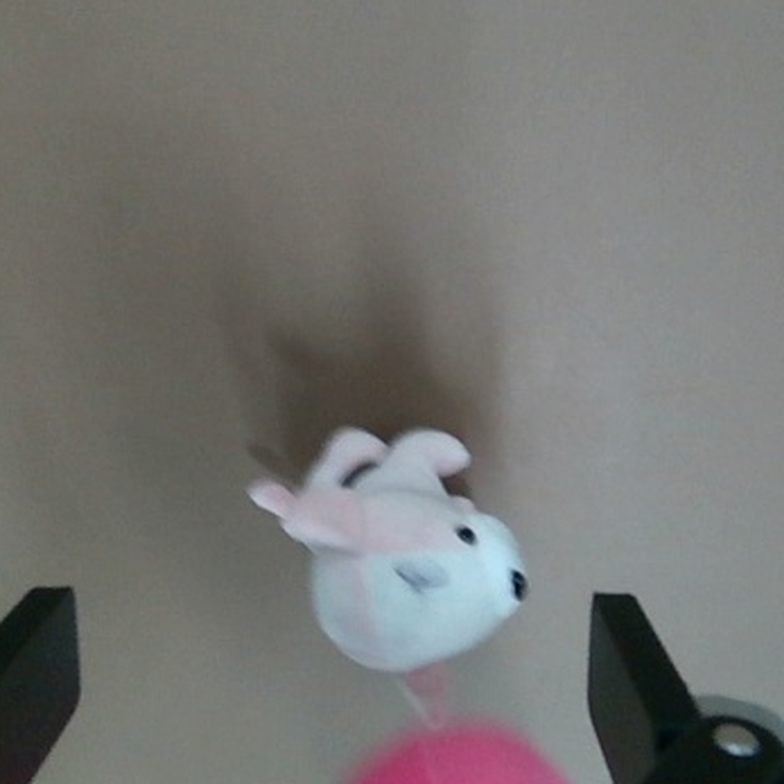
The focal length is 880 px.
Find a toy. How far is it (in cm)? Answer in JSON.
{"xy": [416, 579], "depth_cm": 48.5}
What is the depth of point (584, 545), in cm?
57.3
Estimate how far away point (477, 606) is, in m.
0.495
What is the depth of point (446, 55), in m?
0.468
